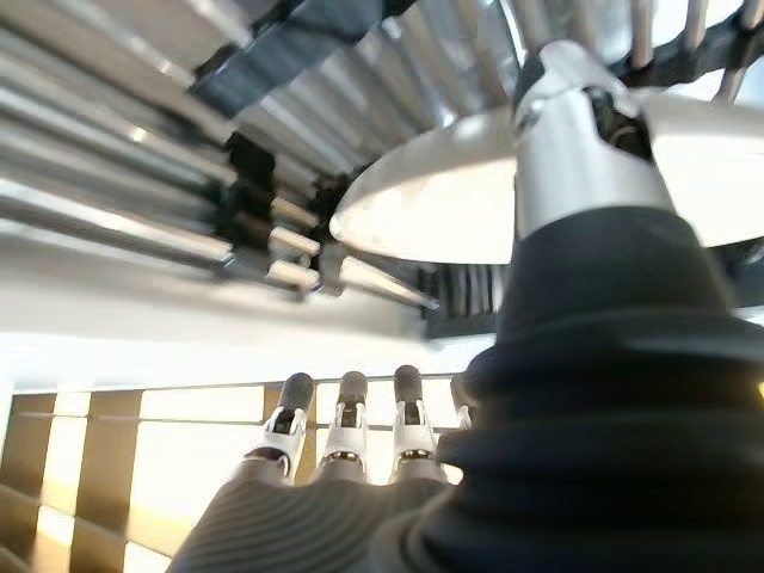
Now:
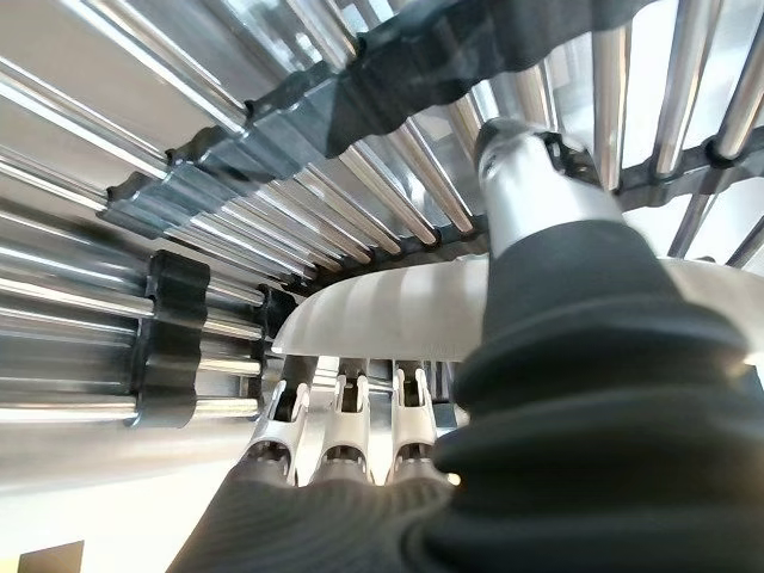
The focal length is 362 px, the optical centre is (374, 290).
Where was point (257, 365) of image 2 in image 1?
[317, 245]
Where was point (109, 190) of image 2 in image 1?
[196, 69]
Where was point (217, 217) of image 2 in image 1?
[285, 98]
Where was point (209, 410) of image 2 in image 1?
[281, 273]
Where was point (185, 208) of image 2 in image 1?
[263, 80]
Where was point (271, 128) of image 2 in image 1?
out of view
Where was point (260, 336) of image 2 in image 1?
[317, 223]
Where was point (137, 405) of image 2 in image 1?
[228, 251]
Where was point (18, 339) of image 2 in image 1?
[135, 187]
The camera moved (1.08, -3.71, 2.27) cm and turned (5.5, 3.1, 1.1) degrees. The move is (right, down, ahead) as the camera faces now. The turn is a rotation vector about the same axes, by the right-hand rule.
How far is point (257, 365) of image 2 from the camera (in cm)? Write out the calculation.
Same point in image 1: (317, 245)
Lens distortion: small
With the camera's turn undone = (317, 245) rotated by (-5.5, -3.1, -1.1) degrees = (297, 281)
Disparity in y = 281 - 365 = -84 px
Pixels from centre = 281 - 290 = -9 px
Depth = (focal length · move down - pixels from centre · move ahead) / disparity = (362 · (-3.71) - (-9) · 2.27) / (-84) = (-1343.02 - (-20.43)) / (-84) = -1322.59 / (-84) = 15.7 cm
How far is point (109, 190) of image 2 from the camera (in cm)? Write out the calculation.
Same point in image 1: (196, 69)
Lens distortion: small
With the camera's turn undone = (196, 69) rotated by (-5.5, -3.1, -1.1) degrees = (177, 112)
Disparity in y = 112 - 190 = -78 px
Pixels from centre = 112 - 290 = -178 px
Depth = (focal length · move down - pixels from centre · move ahead) / disparity = (362 · (-3.71) - (-178) · 2.27) / (-78) = (-1343.02 - (-404.06)) / (-78) = -938.96 / (-78) = 12.0 cm
